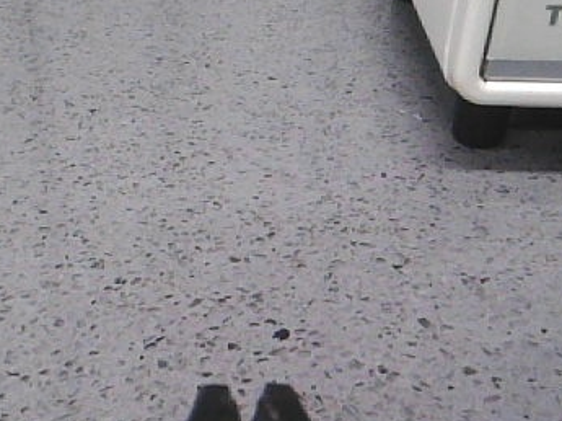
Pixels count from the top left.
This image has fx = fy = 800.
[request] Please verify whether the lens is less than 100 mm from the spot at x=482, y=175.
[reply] nope
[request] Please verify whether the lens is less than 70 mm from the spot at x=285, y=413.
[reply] nope
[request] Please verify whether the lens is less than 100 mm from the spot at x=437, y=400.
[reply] nope
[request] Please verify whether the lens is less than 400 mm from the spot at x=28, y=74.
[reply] yep
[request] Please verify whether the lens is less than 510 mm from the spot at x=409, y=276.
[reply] yep
